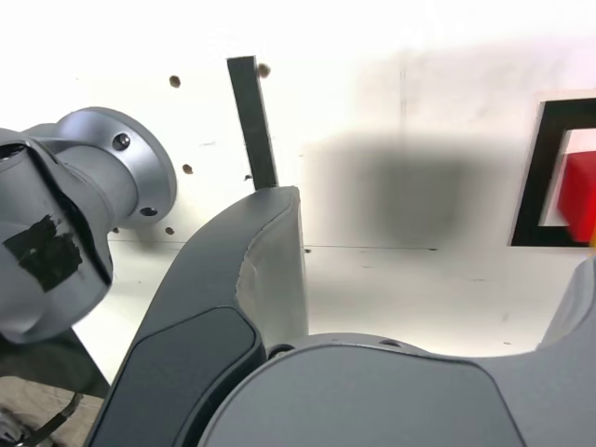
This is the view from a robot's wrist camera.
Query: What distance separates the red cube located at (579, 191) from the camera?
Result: The red cube located at (579, 191) sits about 8.3 inches away.
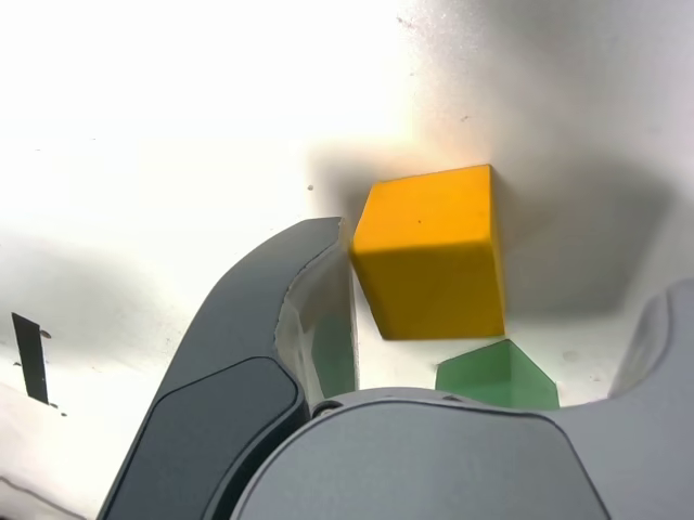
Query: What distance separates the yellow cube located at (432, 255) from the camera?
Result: The yellow cube located at (432, 255) sits about 4.4 inches away.
